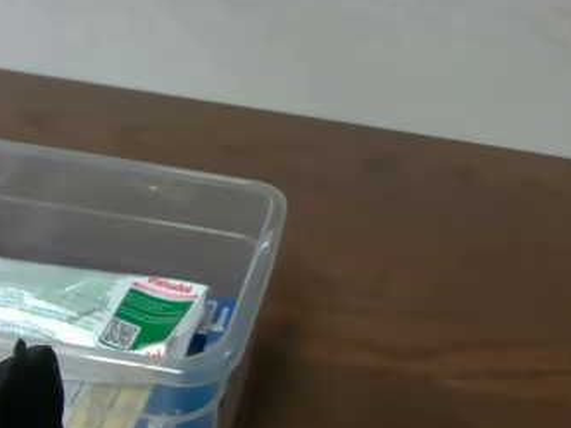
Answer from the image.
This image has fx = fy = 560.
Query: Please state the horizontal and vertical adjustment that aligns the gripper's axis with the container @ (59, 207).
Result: 15.0 cm left, then 6.1 cm down
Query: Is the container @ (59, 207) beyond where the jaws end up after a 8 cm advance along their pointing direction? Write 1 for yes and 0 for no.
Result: 1
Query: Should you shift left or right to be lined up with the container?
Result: left
